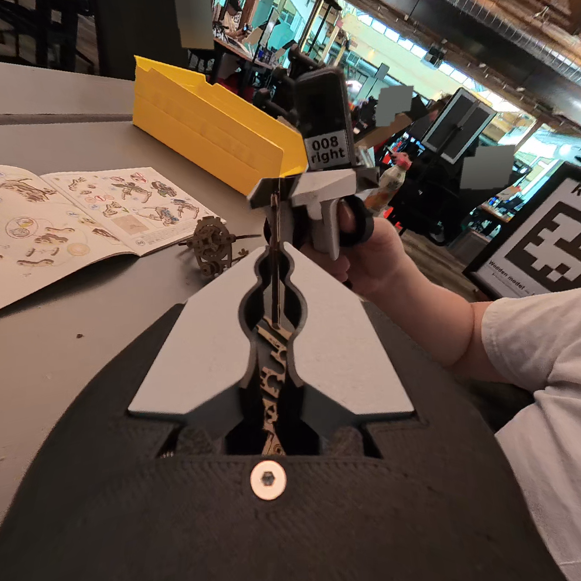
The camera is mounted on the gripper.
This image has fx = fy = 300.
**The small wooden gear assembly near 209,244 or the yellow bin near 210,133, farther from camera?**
The yellow bin.

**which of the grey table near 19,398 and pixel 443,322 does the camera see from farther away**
Pixel 443,322.

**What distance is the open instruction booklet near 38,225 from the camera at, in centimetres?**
22.6 cm.

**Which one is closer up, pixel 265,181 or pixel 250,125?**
Pixel 265,181.

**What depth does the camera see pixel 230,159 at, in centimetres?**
47.5 cm.

